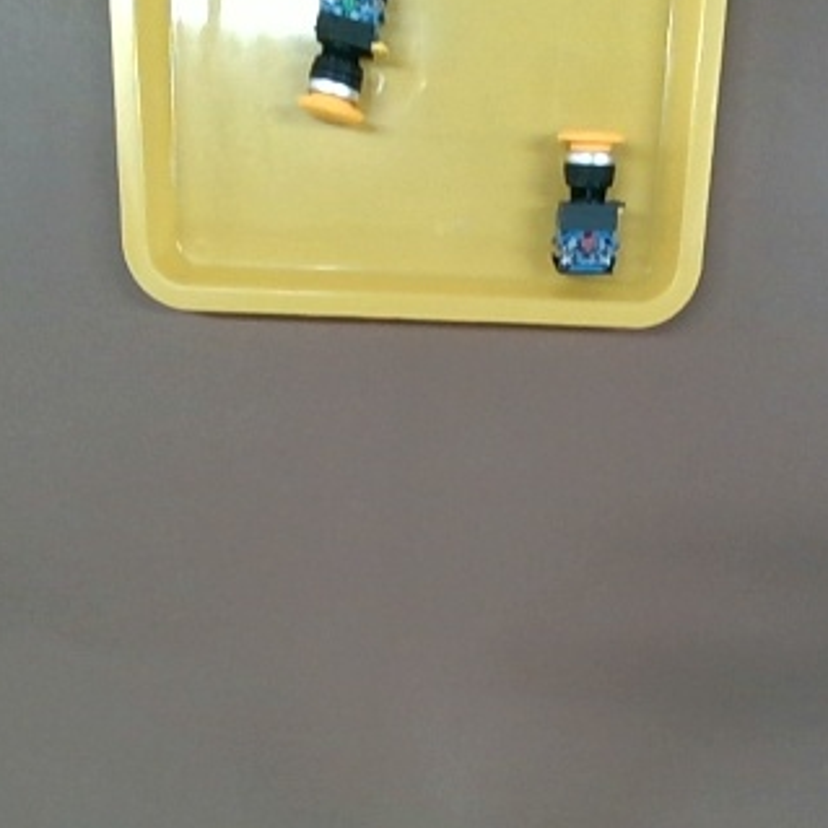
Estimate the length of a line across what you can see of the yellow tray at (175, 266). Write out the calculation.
True size: about 33.6 cm
Edge pixels: (115, 102), (717, 102)
Size in pixels = 717 - 115 = 602 px
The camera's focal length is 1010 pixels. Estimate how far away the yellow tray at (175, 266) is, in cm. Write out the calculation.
Depth = focal length * true size / size in pixels = 1010 * 33.6 / 602 = 56.4 cm
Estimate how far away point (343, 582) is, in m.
0.657
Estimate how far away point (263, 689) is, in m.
0.676
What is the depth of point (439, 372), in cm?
62.1
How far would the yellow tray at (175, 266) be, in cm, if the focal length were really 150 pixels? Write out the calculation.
Depth = focal length * true size / size in pixels = 150 * 33.6 / 602 = 8.4 cm
